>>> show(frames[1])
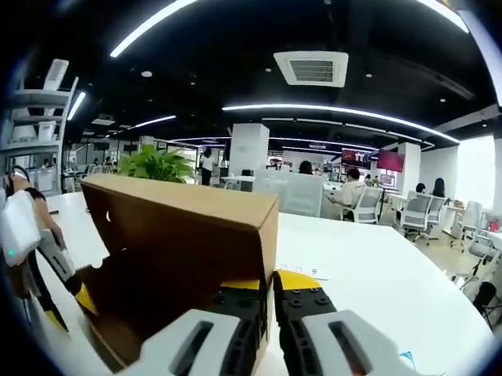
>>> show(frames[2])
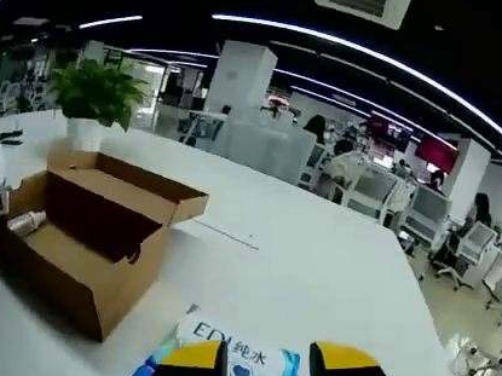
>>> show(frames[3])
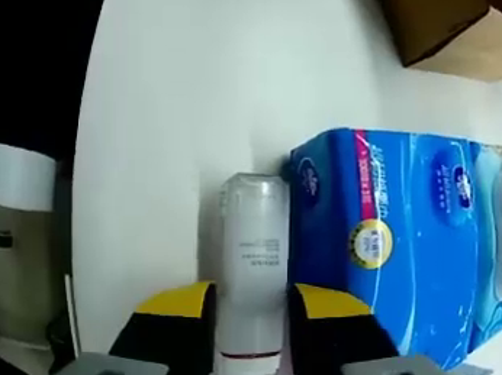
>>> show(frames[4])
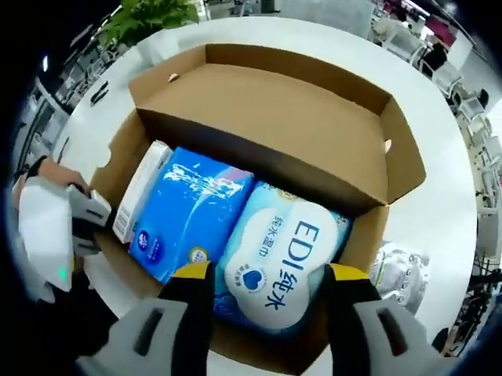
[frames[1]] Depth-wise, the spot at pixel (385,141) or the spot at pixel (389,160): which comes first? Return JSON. {"estimate": "spot at pixel (389,160)"}
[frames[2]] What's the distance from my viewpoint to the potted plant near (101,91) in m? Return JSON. {"estimate_m": 0.67}
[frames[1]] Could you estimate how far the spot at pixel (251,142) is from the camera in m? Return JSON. {"estimate_m": 4.99}
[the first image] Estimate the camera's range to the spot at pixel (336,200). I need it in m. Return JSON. {"estimate_m": 2.54}
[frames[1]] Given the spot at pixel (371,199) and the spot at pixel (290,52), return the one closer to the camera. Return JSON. {"estimate": "spot at pixel (290,52)"}
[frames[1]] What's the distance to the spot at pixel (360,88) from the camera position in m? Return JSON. {"estimate_m": 2.30}
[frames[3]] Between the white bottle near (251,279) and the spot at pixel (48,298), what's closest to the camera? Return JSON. {"estimate": "white bottle near (251,279)"}
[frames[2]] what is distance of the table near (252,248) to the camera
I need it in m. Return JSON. {"estimate_m": 0.52}
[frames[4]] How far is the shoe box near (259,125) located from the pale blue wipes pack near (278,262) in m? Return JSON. {"estimate_m": 0.11}
